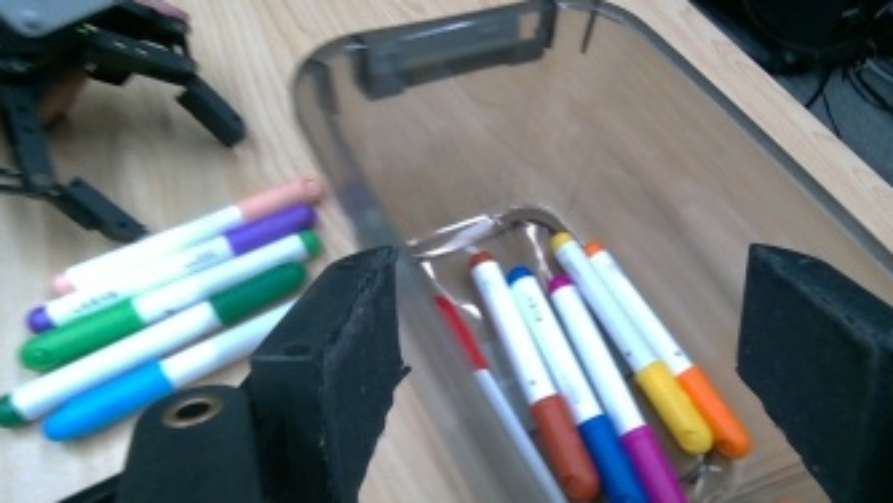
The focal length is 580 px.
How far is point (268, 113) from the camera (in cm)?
37.5
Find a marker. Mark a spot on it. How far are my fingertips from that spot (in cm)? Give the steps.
Where the fingertips would meet: at (566, 277), depth ≈ 11.2 cm
Marker: at (731, 437), depth ≈ 27.2 cm
Forward = object depth − fingertip depth = 27.2 − 11.2 = 16.0 cm
Right of the fingertips ≈ 9.0 cm
Down from the fingertips ≈ 8.4 cm
Straight-line distance = √(forward² + right² + down²) = √(16.0² + 9.0² + 8.4²) = 20.2 cm
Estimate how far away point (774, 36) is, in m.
1.59
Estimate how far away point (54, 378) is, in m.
0.24
